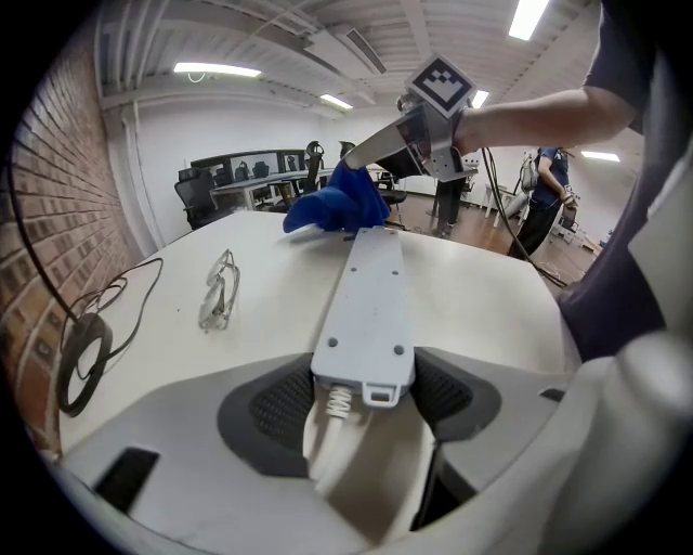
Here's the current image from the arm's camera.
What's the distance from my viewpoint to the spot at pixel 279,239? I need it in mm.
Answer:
278
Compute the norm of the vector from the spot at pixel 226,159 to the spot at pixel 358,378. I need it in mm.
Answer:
4424
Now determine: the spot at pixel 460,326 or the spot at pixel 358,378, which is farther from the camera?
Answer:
spot at pixel 460,326
